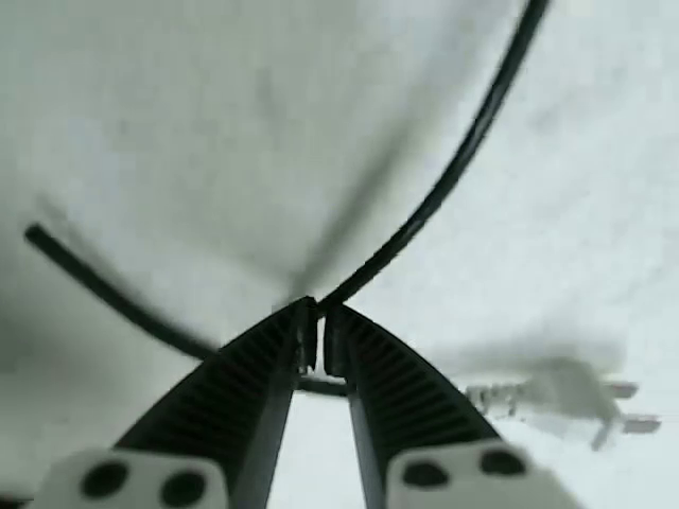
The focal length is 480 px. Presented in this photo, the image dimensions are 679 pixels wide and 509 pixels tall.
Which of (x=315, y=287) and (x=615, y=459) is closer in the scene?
(x=315, y=287)

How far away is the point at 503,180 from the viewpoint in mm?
124

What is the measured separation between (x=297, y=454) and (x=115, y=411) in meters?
0.06

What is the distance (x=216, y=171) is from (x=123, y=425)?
0.266 ft

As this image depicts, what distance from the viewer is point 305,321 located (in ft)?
0.39

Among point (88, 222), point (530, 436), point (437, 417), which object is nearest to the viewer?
point (437, 417)

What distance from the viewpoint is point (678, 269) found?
5.42 inches

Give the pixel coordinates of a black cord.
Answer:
(467, 159)

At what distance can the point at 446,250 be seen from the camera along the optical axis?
0.13m

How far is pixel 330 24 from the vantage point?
10.8 centimetres

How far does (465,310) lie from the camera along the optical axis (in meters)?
0.14

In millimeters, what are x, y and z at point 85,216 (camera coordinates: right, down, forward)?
(-61, -8, 118)

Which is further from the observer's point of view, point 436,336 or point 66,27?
point 436,336

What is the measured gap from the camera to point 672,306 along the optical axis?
0.466 ft

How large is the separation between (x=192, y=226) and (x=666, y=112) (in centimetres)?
12.3

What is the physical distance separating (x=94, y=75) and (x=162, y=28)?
0.02 metres

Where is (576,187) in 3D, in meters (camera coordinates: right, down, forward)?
(0.063, -0.016, 0.126)

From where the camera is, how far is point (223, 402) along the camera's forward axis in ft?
0.30
